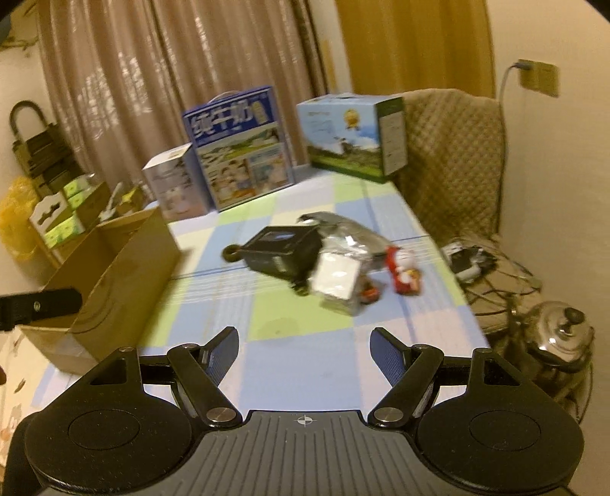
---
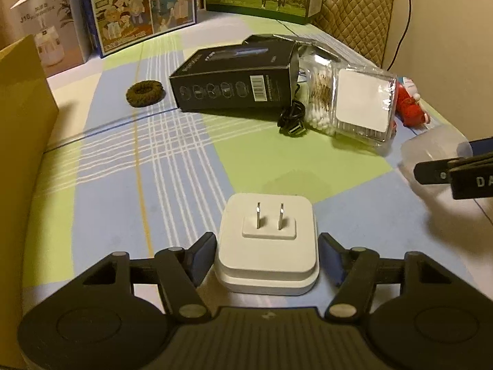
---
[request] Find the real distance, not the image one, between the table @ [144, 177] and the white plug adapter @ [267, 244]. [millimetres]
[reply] ~135 mm
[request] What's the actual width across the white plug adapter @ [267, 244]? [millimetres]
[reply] ~57 mm
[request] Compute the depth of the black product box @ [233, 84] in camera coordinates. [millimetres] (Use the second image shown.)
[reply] ~236 mm
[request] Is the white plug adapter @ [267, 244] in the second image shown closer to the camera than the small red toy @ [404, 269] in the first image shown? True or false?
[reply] true
